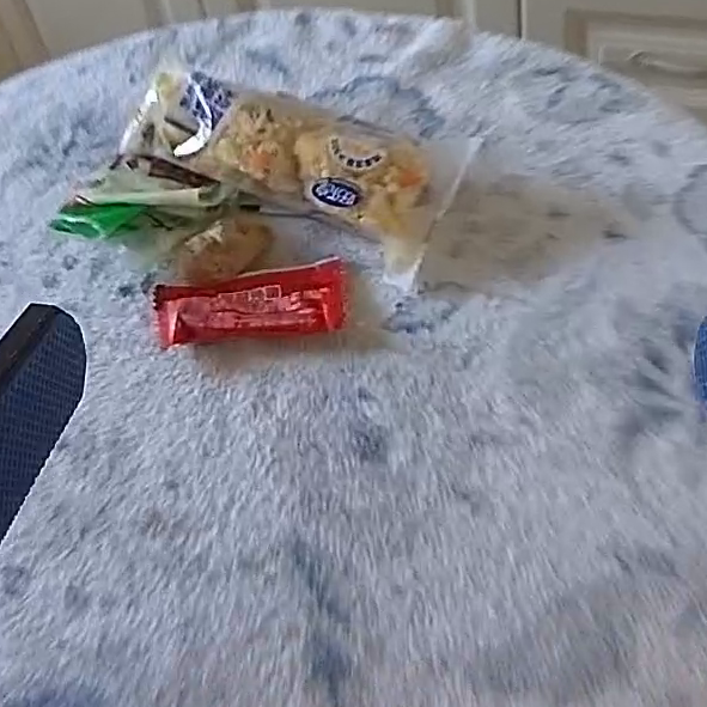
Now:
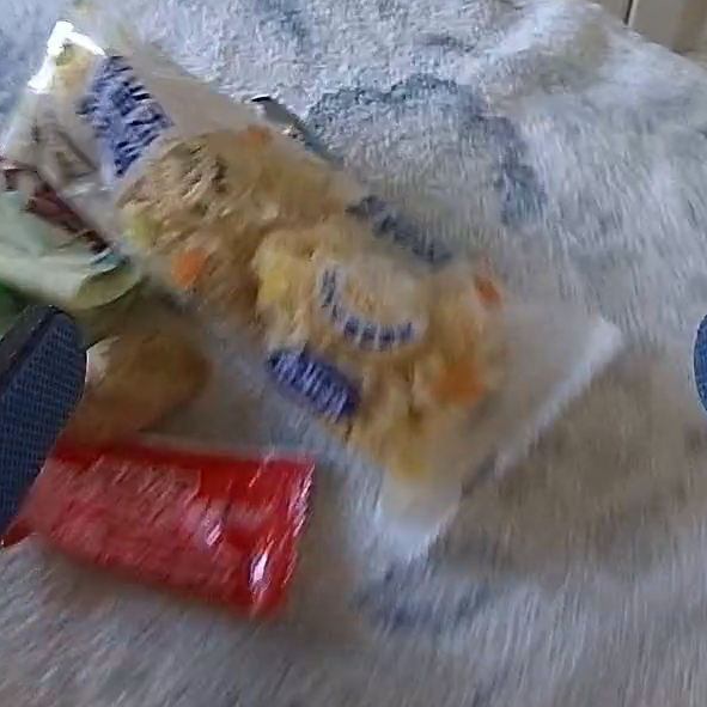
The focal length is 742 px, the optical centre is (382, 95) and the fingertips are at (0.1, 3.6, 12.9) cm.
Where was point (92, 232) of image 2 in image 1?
[197, 174]
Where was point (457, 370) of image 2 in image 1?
[407, 172]
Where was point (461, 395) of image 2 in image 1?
[411, 183]
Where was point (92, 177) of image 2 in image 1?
[194, 137]
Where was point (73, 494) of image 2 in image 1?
[212, 306]
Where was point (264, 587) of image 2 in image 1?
[331, 322]
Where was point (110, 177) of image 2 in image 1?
[207, 133]
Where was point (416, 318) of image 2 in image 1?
[381, 151]
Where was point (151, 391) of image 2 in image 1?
[248, 242]
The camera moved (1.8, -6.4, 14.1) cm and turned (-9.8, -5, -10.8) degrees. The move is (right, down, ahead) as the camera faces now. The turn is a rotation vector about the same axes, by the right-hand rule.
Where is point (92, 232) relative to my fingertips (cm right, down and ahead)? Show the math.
Same point in image 1: (197, 174)
Lens distortion: noticeable, but triangulation still works here
With the camera's turn undone = (197, 174) rotated by (9.8, 5, 10.8) degrees = (265, 18)
Parallax in y = 18 − 232 = -214 px
Pixels from centre = 18 − 95 = -77 px
Depth = (focal length × move down − pixels from centre × move ahead) / parallax = (742 × (-6.4) − (-77) × 14.1) / (-214) = (-4748.8 − (-1085.7)) / (-214) = -3663.1 / (-214) = 17.1 cm
Right of the camera ≈ -7.2 cm
Down from the camera ≈ 3.4 cm
Offset = (right, down, depth) − fingertips = (-7.2, 3.4, 17.1) − (0.1, 3.6, 12.9) = (-7.3, -0.2, 4.2) cm
Between the fingers? no
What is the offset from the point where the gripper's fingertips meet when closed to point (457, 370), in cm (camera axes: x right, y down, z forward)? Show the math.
Same point in image 1: (407, 172)
Lens distortion: noticeable, but triangulation still works here
With the camera's turn undone = (407, 172) rotated by (9.8, 5, 10.8) degrees = (469, 55)
Parallax in y = 55 − 370 = -315 px
Pixels from centre = 55 − 95 = -40 px
Depth = (focal length × move down − pixels from centre × move ahead) / parallax = (742 × (-6.4) − (-40) × 14.1) / (-315) = (-4748.8 − (-564)) / (-315) = -4184.8 / (-315) = 13.3 cm
Right of the camera ≈ 1.4 cm
Down from the camera ≈ 5.2 cm
Offset = (right, down, depth) − fingertips = (1.4, 5.2, 13.3) − (0.1, 3.6, 12.9) = (1.3, 1.6, 0.4) cm
Between the fingers? maybe
